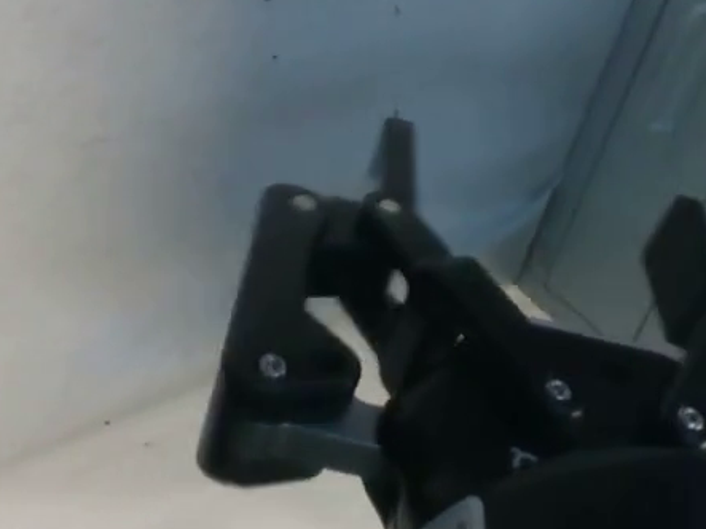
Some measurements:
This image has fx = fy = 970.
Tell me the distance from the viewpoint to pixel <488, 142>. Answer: about 21.0 in
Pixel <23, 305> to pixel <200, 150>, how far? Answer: about 4.0 in
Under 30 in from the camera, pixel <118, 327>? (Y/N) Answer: Y
